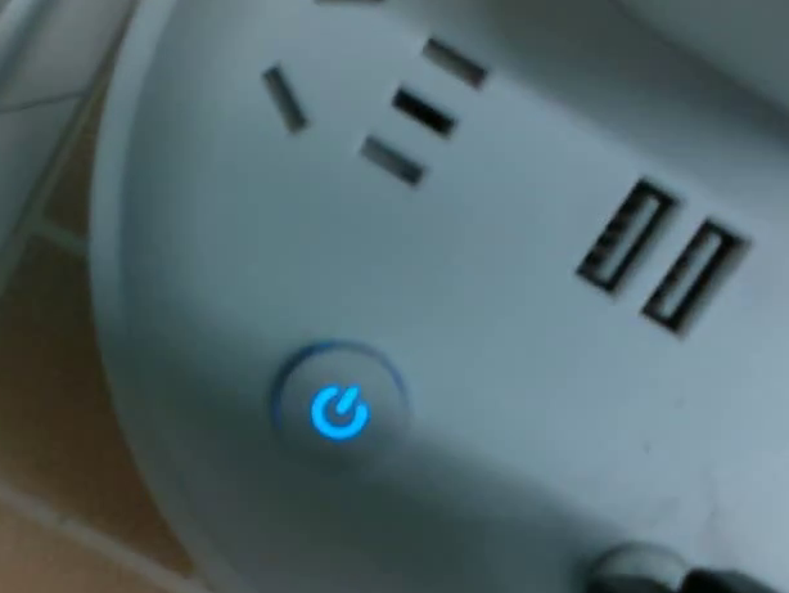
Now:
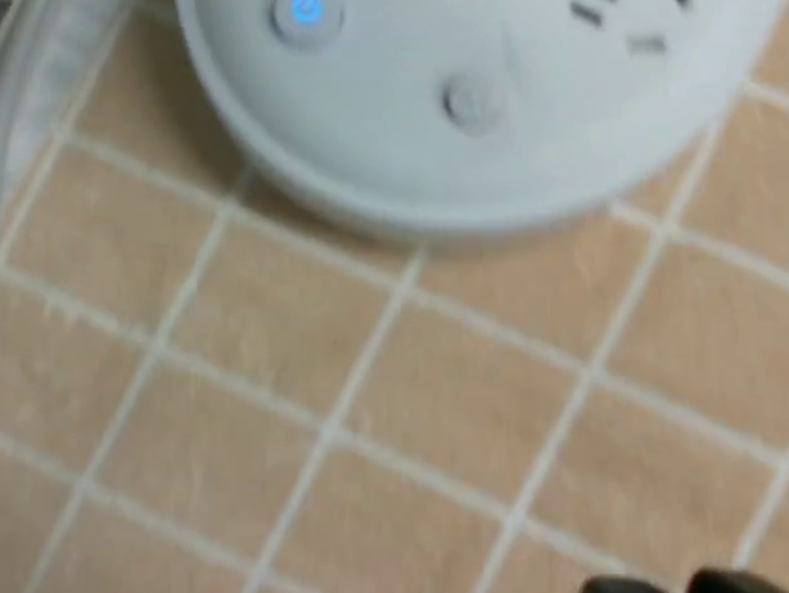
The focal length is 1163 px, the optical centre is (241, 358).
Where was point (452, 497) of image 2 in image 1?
out of view
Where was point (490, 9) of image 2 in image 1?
[683, 422]
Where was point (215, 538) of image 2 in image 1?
out of view
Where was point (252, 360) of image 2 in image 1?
out of view
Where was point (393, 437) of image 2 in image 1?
out of view
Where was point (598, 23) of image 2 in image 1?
out of view
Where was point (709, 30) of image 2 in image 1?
out of view
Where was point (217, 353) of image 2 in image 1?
out of view
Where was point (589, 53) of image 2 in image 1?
out of view
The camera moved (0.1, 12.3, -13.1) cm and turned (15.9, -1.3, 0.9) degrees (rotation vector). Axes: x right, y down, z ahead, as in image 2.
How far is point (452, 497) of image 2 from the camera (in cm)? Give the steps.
In image 1: out of view, so can't triangulate
Estimated depth ≈ 27.9 cm
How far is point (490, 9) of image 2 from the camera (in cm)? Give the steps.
In image 1: (683, 422)
Lens distortion: small
Corrected for the turn = (683, 422) rotated by (-15.9, 1.3, -0.9) degrees = (743, 754)
Disparity in y = 754 − 9 = 745 px
Pixels from centre = 754 − 358 = 396 px
Depth = (focal length × move down − pixels from centre × move ahead) ÷ disparity = (1163 × 12.3 − 396 × (-13.1)) ÷ 745 = (14304.9 − (-5187.6)) ÷ 745 = 19492.5 ÷ 745 = 26.2 cm
